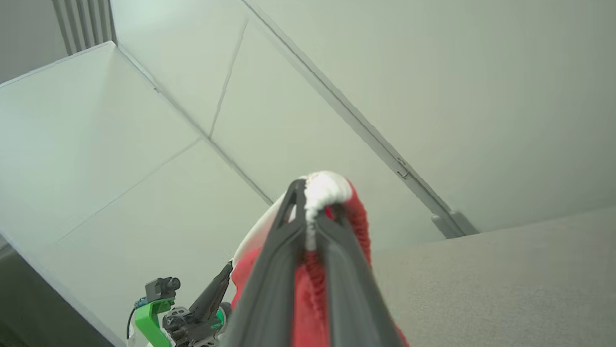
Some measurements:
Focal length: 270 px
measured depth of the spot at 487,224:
83.9 centimetres.
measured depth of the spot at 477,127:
66.5 centimetres.
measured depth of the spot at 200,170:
152.3 centimetres.
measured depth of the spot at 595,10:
42.2 centimetres.
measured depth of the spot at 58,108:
133.4 centimetres.
